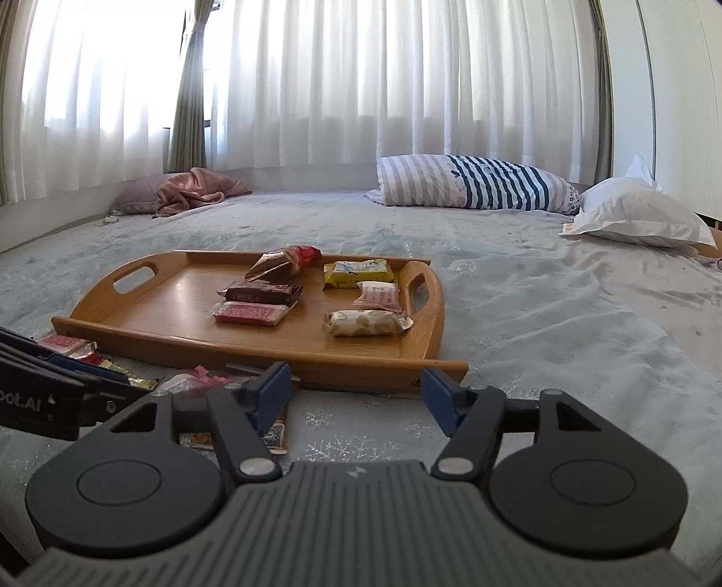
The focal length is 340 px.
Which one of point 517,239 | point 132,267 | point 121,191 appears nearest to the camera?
point 132,267

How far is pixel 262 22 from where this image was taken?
4.530ft

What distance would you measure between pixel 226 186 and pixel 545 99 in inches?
68.22

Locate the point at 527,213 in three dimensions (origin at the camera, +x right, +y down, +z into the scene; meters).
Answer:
(0.638, -0.305, 1.169)

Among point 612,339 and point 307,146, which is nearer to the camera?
point 612,339

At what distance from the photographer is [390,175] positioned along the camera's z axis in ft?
4.027

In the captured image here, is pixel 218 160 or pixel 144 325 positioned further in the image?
pixel 218 160

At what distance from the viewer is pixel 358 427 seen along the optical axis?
18.5 centimetres

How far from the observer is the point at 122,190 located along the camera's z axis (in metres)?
1.231

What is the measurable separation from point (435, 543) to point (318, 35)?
1.989 metres

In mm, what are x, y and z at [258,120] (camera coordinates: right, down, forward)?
(-560, -941, 1621)

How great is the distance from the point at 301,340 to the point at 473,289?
20.8 cm

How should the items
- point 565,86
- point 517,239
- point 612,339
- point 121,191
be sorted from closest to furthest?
point 612,339
point 517,239
point 121,191
point 565,86

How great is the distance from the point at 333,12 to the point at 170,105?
1011 mm

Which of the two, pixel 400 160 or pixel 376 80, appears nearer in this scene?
pixel 400 160

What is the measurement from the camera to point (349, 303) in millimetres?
340

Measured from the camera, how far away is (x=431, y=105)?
4.973ft

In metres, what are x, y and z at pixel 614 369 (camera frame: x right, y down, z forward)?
(0.214, 0.066, 0.224)

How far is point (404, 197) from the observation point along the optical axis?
3.897 ft

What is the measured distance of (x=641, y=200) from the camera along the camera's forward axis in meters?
0.694

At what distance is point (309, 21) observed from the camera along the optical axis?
139.1 centimetres

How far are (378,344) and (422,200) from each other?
40.27 inches

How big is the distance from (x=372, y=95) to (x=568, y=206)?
109.0 centimetres
